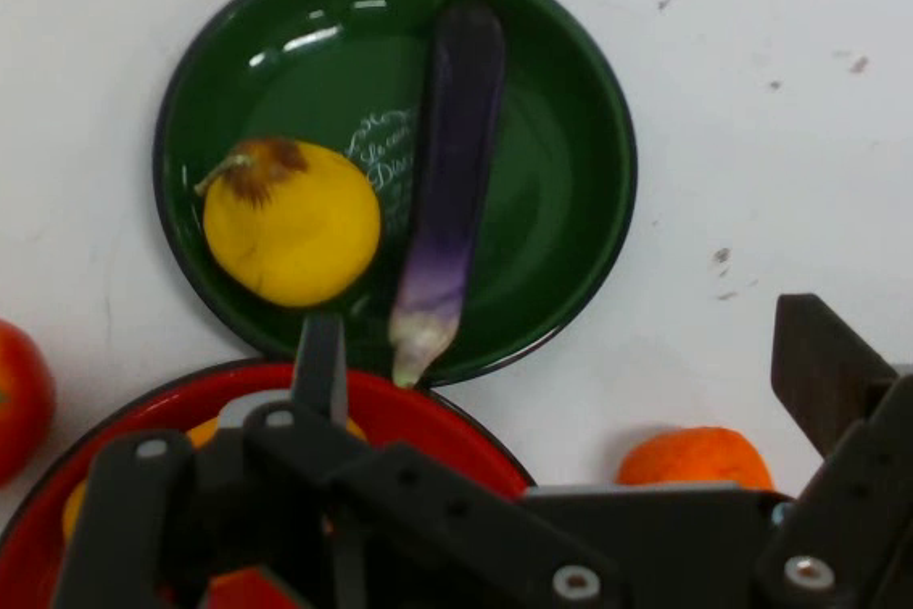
**Question:** The arm sets a ruler down so it separates the yellow fruit near (292, 210) from the dark purple eggplant. Which side of the ruler is the yellow fruit near (292, 210) on in the image, left or right?
**Answer:** Left

**Question:** From the camera's view, which side of the dark purple eggplant faces away from the yellow fruit near (292, 210), left or right, so a sideways reach there won't hit the yellow fruit near (292, 210)?
**Answer:** Right

**Question:** Placing a thin print of this photo face down on a lightbox and looking down through the paper, which side would the green plate near (313, 57) appear on: right or left?
**Answer:** Right

